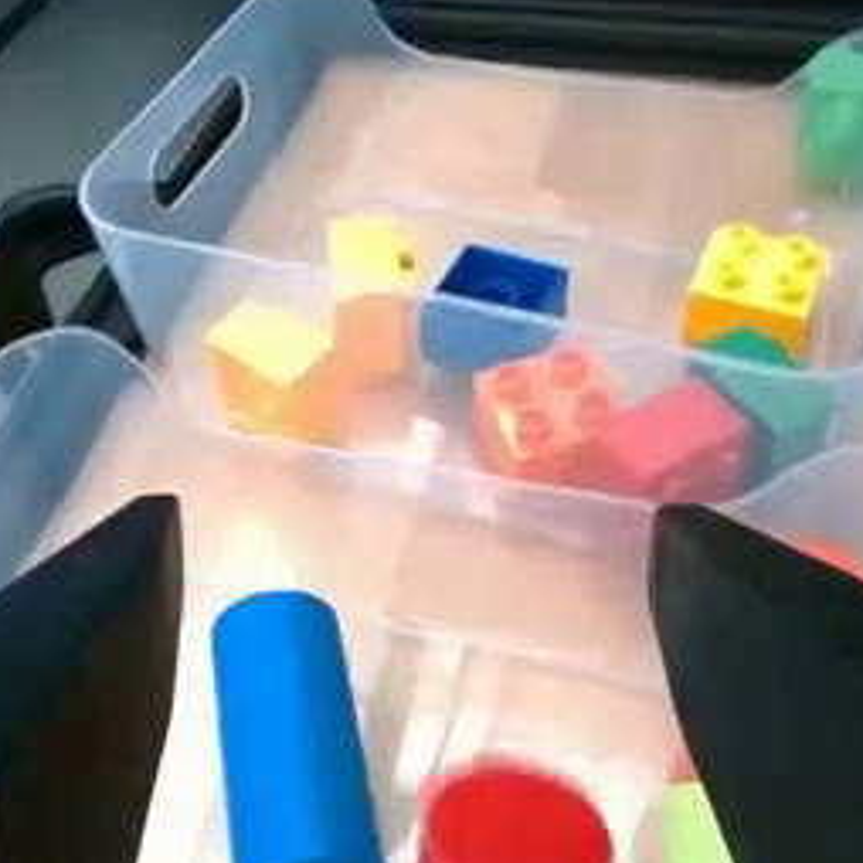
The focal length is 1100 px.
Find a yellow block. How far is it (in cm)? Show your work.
Position in the image: (762, 270)
Edge pixels: (695, 279), (812, 303)
Size in pixels = sqrt((812 - 695)^2 + (303 - 279)^2) = 119 px
True size: about 3.1 cm
Depth = focal length * true size / size in pixels = 1100 * 3.1 / 119 = 28.7 cm
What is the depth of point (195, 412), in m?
0.328
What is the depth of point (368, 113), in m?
0.437
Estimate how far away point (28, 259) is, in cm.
35.5
